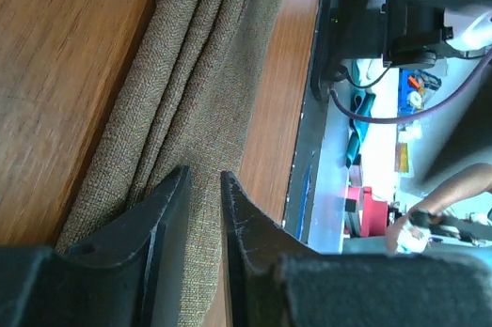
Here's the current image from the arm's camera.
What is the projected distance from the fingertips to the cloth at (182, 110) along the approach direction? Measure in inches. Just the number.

0.5

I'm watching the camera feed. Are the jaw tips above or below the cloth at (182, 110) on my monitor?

below

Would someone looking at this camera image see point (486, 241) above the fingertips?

no

